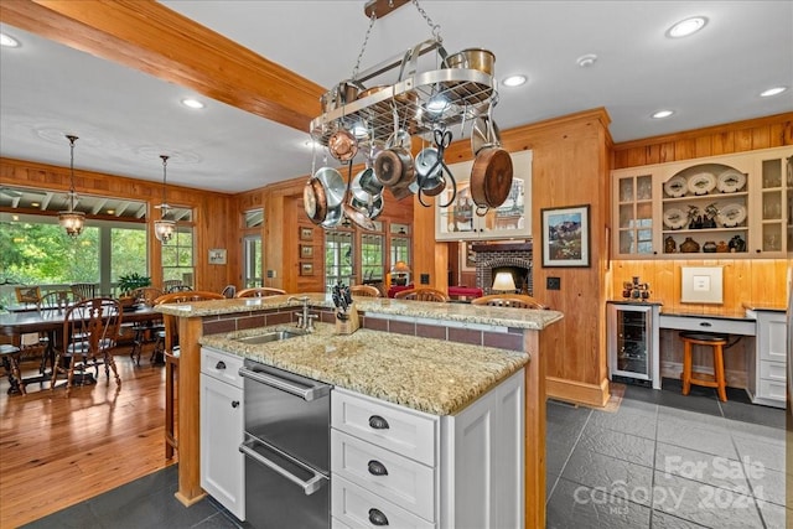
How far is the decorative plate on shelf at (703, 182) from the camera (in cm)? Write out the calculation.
Edges: (687, 183), (716, 183)
Real size ≈ 30.4 cm
Size in the image = 716 − 687 = 29 px
Focal length ≈ 370 px
Distance from the camera = focal length × real size / size in the image = 370 × 30.4 / 29 = 387.9 cm
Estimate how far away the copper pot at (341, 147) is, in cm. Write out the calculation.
Edges: (342, 128), (342, 162)
Real size ≈ 17.7 cm
Size in the image = 162 − 128 = 34 px
Distance from the camera = focal length × real size / size in the image = 370 × 17.7 / 34 = 192.6 cm
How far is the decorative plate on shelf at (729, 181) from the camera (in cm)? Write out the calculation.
Edges: (717, 181), (746, 181)
Real size ≈ 29.3 cm
Size in the image = 746 − 717 = 29 px
Distance from the camera = focal length × real size / size in the image = 370 × 29.3 / 29 = 373.8 cm
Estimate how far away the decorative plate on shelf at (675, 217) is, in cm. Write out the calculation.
Edges: (663, 218), (688, 218)
Real size ≈ 27.1 cm
Size in the image = 688 − 663 = 25 px
Distance from the camera = focal length × real size / size in the image = 370 × 27.1 / 25 = 401.1 cm
